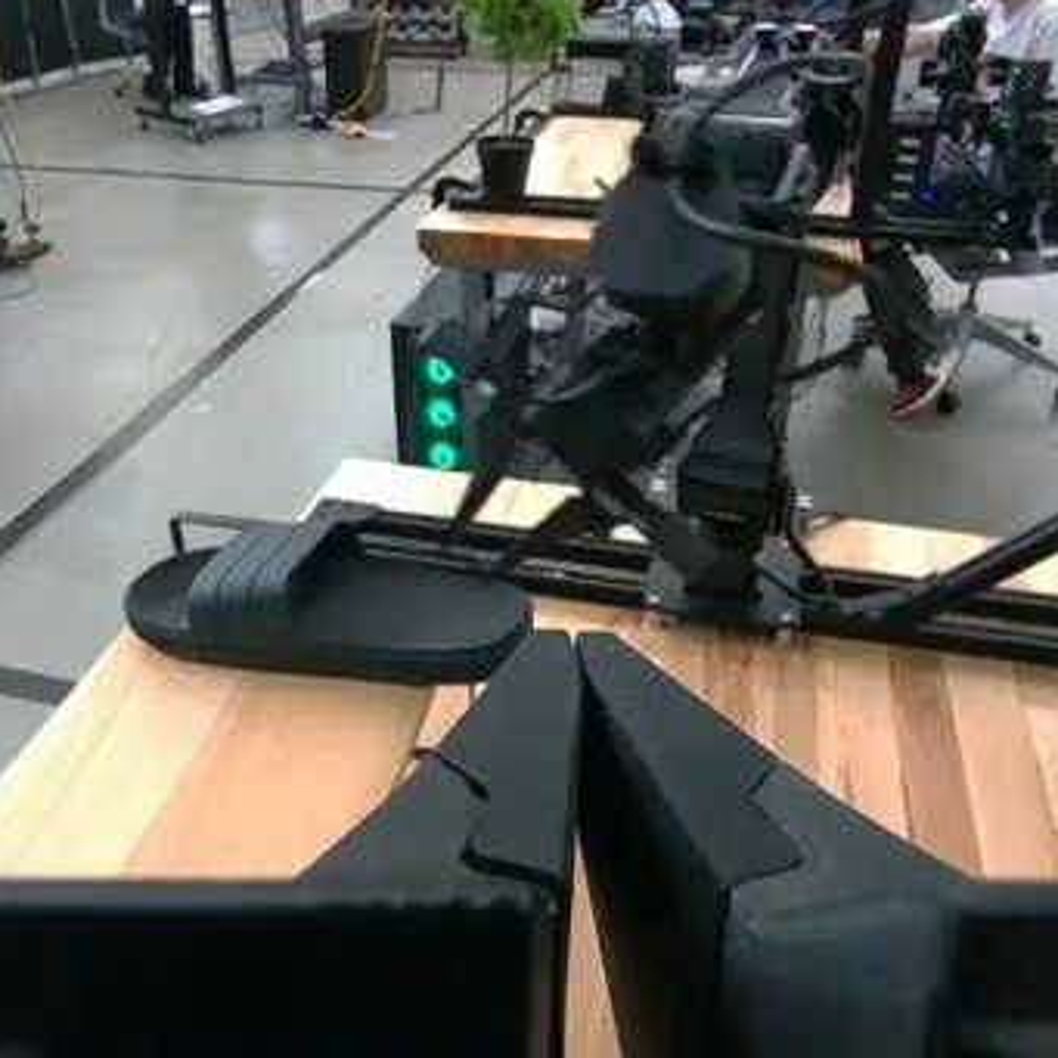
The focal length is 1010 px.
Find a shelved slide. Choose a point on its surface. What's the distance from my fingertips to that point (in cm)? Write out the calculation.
Where the fingertips would meet: at (590, 684), depth ≈ 11.0 cm
Shelved slide: at (324, 600), depth ≈ 58.6 cm
Ahead = object depth - fingertip depth = 58.6 - 11.0 = 47.6 cm
Right of the fingertips ≈ -11.1 cm
Down from the fingertips ≈ 3.4 cm
Straight-line distance = √(ahead² + right² + down²) = √(47.6² + (-11.1)² + 3.4²) = 49.0 cm
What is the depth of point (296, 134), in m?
6.034
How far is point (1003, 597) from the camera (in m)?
0.859
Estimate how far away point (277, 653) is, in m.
0.572
